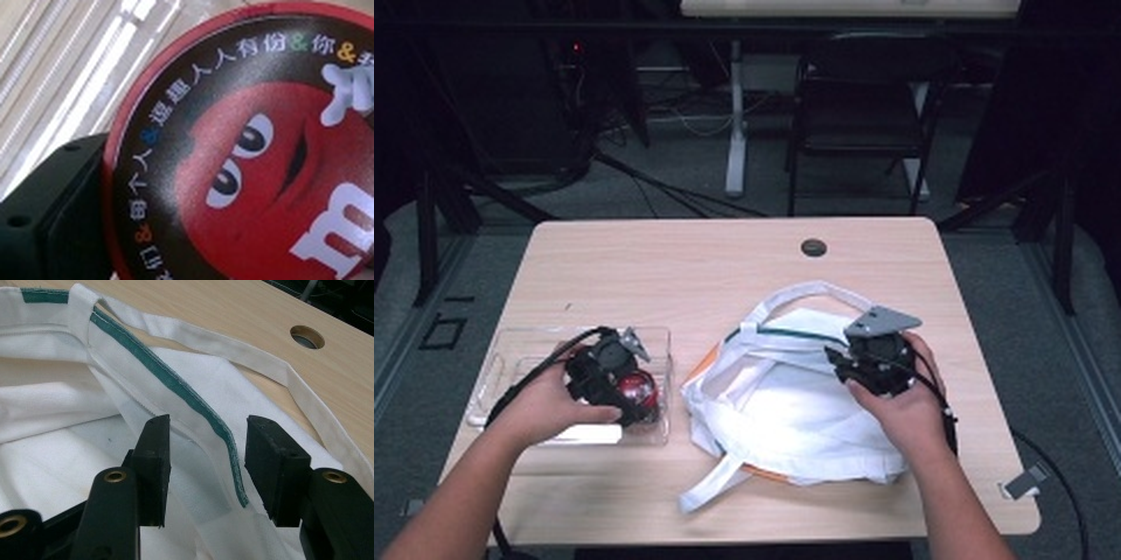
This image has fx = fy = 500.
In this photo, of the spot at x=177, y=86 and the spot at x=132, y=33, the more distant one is the spot at x=132, y=33.
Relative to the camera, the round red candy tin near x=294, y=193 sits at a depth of seven centimetres.
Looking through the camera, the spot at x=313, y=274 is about seven centimetres away.
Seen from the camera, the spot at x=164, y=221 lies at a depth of eight centimetres.
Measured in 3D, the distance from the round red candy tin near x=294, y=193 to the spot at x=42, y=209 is four centimetres.
